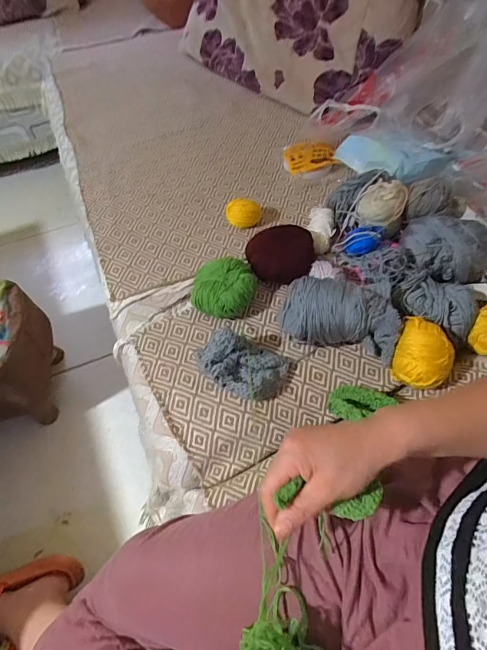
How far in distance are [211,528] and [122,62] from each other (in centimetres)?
130.6

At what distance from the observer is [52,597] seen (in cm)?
61.7

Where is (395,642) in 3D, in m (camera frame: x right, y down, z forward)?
(0.119, 0.249, 0.306)

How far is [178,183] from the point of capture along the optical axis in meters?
0.783

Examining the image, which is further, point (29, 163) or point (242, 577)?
point (29, 163)

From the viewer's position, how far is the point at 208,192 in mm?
757

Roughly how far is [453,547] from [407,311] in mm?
332

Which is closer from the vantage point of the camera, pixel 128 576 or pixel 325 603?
pixel 325 603

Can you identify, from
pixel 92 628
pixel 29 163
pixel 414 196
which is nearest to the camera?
pixel 92 628

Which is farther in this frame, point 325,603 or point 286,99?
point 286,99

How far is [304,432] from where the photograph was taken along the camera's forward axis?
32.1 centimetres

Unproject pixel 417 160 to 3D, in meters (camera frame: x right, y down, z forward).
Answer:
(0.324, -0.307, 0.730)

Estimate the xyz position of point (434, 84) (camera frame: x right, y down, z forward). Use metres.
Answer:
(0.373, -0.469, 0.763)

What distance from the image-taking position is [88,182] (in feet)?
2.511

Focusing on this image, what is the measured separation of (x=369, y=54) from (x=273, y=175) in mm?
391

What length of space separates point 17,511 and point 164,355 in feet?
1.730

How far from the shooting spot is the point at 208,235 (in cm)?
68.5

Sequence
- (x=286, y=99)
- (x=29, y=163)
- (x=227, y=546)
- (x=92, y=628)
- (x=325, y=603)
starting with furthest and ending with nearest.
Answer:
1. (x=29, y=163)
2. (x=286, y=99)
3. (x=92, y=628)
4. (x=227, y=546)
5. (x=325, y=603)

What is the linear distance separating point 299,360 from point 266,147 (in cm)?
54.2

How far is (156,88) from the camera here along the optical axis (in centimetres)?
102.9

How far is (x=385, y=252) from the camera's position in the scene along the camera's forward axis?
0.587 m

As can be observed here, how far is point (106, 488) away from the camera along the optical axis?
814 millimetres

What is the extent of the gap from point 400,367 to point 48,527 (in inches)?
28.83
